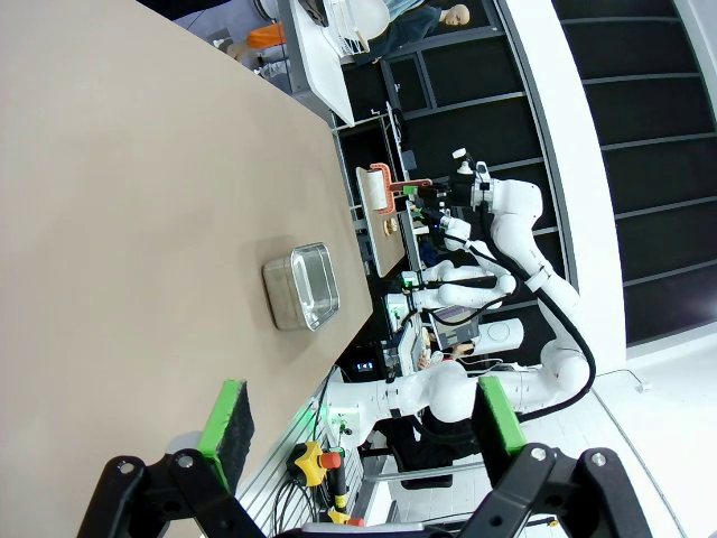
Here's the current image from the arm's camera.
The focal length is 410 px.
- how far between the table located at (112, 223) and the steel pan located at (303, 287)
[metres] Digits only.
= 0.325
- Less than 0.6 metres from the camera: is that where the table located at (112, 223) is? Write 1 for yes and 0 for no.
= 1
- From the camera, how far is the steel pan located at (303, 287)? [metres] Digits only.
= 0.605
